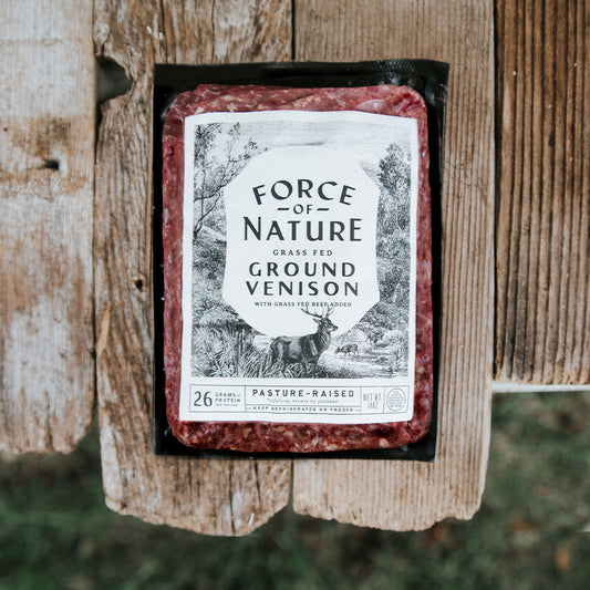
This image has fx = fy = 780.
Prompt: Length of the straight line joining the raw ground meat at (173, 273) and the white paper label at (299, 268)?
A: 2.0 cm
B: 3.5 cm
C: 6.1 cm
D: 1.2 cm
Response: C

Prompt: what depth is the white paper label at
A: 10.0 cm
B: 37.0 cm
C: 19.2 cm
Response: B

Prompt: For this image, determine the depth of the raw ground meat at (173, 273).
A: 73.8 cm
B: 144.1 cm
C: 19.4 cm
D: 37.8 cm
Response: D

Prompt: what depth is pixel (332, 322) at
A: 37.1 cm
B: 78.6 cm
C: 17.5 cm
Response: A

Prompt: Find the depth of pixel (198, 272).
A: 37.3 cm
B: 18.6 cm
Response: A

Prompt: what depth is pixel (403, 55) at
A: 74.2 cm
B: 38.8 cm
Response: B

